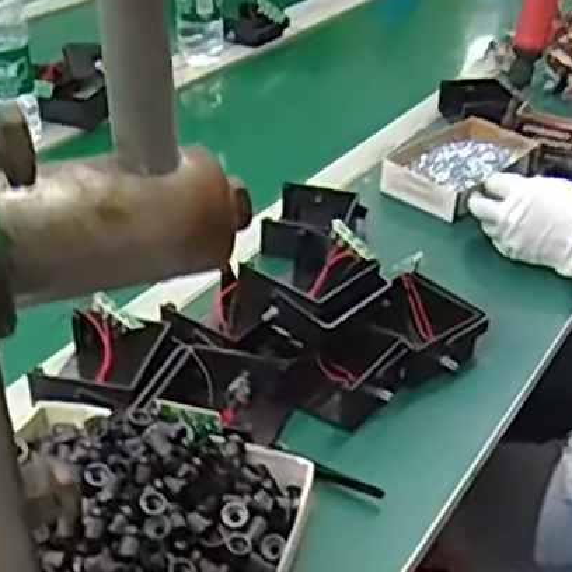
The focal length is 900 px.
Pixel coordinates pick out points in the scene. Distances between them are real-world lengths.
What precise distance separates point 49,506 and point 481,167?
0.881m

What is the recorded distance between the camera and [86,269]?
22.0 centimetres

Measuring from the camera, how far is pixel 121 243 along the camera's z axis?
222 mm

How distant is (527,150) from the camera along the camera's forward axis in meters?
1.040

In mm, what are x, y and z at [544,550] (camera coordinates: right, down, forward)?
(247, 252, 836)

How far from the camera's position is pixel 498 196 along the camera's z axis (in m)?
0.877

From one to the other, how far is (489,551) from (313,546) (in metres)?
0.308

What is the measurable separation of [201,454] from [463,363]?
0.883 ft

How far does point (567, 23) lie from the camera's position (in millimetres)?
1342

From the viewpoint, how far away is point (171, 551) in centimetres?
51.3

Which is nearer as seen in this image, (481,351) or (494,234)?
(481,351)

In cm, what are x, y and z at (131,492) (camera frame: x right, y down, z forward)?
(-9.1, 12.2, 53.4)

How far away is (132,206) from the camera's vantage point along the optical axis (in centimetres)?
22.2

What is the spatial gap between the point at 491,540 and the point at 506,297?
23.1cm

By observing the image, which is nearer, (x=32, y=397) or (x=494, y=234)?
(x=32, y=397)

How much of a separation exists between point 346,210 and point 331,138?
81.5 centimetres

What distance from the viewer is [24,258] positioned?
0.699 ft

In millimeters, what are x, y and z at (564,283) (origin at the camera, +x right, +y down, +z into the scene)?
(267, -2, 850)

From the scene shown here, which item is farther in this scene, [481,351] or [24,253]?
[481,351]

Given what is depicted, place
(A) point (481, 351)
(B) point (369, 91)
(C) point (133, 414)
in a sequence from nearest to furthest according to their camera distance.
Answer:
(C) point (133, 414), (A) point (481, 351), (B) point (369, 91)

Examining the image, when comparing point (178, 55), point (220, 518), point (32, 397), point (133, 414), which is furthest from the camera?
point (178, 55)

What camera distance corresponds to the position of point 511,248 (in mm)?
878

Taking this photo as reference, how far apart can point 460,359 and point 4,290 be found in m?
0.571
